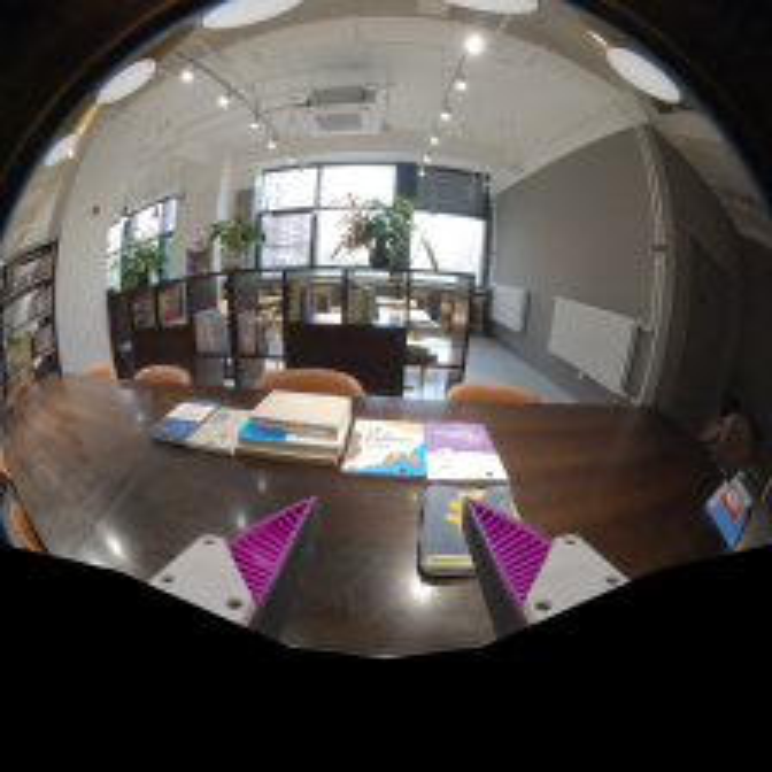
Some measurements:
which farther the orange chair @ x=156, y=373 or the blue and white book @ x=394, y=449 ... The orange chair.
